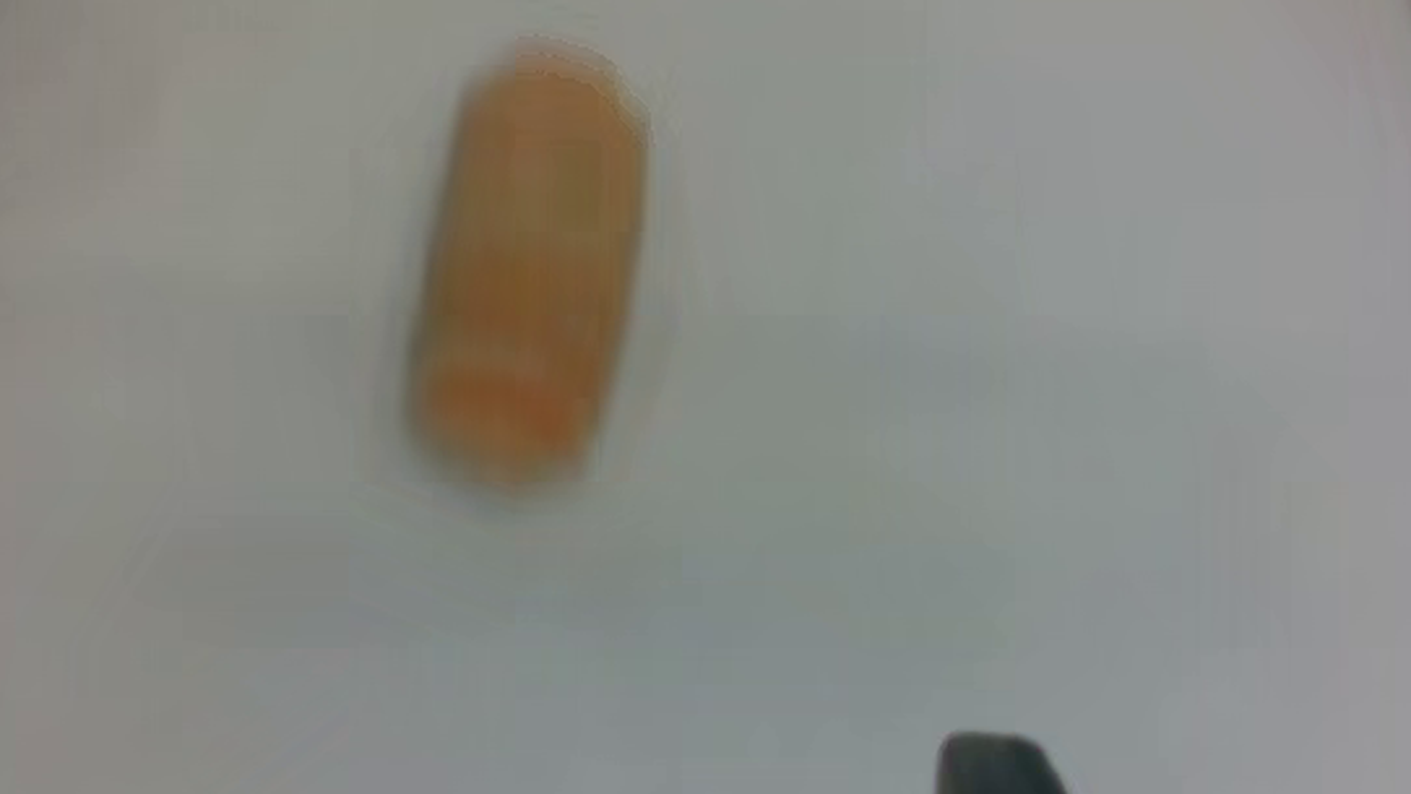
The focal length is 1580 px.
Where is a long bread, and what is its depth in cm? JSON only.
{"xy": [524, 259], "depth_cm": 47.0}
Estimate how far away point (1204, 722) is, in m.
0.463
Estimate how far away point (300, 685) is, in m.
0.452
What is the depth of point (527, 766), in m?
0.444
